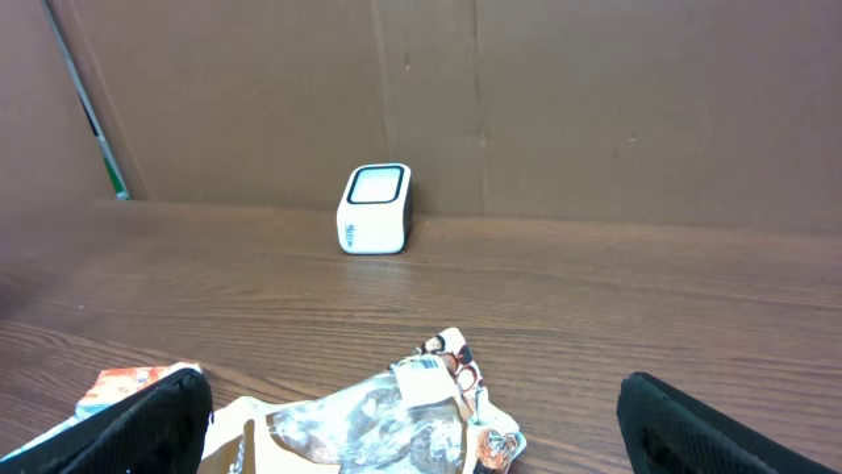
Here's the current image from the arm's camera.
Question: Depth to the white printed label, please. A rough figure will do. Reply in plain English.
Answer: The depth is 0.31m.

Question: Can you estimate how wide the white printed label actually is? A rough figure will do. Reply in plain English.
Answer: I'd put it at 0.04m.

